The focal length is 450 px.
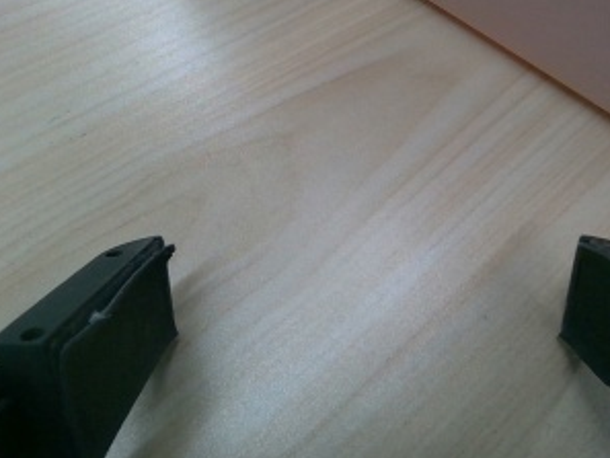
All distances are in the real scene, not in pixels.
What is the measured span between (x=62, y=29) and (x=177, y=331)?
0.370 ft

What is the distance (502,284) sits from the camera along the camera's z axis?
0.103 m

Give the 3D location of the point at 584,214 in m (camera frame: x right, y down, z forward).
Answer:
(0.072, -0.004, 0.111)

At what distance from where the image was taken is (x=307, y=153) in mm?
123

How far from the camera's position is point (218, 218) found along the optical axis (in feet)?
0.374

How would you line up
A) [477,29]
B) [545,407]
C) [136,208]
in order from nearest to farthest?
[545,407] < [136,208] < [477,29]

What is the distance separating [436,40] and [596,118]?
54 mm

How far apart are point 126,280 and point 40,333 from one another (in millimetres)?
17

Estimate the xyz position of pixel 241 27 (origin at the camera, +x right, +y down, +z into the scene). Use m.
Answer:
(-0.021, -0.066, 0.147)

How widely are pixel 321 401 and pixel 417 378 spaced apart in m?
0.021

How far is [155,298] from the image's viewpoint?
0.263 ft

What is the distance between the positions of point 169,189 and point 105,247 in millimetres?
21

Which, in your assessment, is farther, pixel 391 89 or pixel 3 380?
pixel 391 89

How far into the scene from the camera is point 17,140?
127 millimetres

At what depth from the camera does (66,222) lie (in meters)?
0.115

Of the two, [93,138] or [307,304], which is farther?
[93,138]

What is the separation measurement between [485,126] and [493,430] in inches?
3.17

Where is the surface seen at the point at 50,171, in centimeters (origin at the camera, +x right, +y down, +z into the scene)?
(-6.8, -1.5, 12.2)

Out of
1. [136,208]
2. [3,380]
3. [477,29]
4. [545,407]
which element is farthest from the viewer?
[477,29]

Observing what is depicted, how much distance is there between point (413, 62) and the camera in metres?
0.138

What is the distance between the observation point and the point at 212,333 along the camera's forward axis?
10.0 centimetres

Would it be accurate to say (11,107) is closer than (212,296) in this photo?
No

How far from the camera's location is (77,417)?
5.8 centimetres
